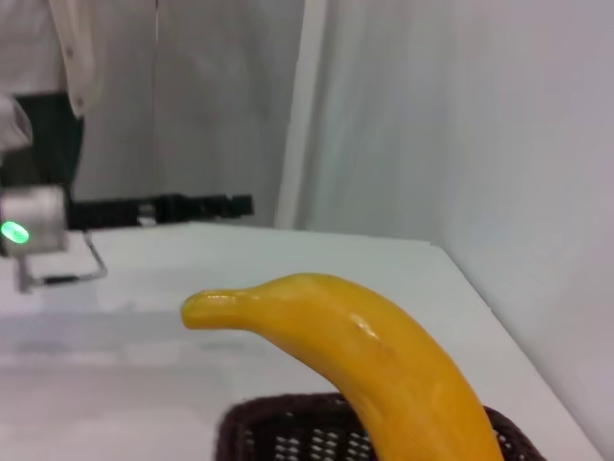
Q1. farther from camera: pixel <136, 432> or pixel <283, 167>?
A1. pixel <283, 167>

Q2. So is pixel <121, 423> further from the camera than 80 cm, would you say?
A2. no

Q3. Are the camera and pixel <549, 224> separated by more than 200 cm?
A3. no

